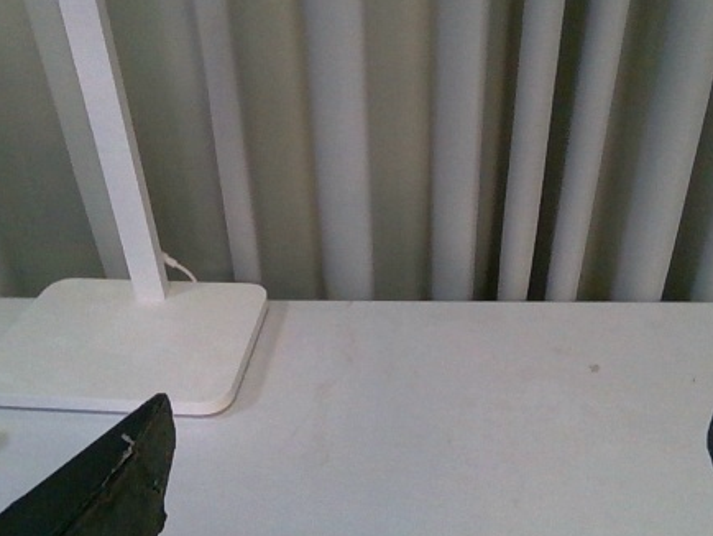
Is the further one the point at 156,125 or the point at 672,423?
the point at 156,125

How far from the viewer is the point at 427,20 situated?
53.0cm

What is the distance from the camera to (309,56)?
1.795ft

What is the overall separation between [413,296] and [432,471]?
263mm

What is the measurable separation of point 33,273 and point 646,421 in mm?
601

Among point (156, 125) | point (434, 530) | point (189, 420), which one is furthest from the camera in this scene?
point (156, 125)

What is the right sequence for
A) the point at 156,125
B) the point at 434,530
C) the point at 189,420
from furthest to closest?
the point at 156,125 → the point at 189,420 → the point at 434,530

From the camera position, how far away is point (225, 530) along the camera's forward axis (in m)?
0.395

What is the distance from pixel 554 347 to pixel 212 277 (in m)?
0.347

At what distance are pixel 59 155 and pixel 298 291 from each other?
0.262m

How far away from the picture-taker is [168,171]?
2.038 feet

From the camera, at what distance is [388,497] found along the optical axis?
16.24 inches

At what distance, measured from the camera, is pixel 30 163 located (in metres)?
0.625

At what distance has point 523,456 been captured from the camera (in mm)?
439

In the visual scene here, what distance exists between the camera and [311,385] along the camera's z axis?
1.671ft

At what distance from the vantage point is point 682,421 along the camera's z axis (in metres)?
0.464

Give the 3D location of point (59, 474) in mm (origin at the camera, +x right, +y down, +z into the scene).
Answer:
(-36, 25, 80)

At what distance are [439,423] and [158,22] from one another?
40.0 cm

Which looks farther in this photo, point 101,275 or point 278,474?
point 101,275

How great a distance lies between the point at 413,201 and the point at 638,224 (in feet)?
0.663

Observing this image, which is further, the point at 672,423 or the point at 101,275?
the point at 101,275

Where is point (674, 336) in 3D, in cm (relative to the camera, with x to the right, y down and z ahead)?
(27.5, 5.9, 55.6)

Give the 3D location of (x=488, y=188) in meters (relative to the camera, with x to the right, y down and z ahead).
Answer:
(0.121, -0.073, 0.594)
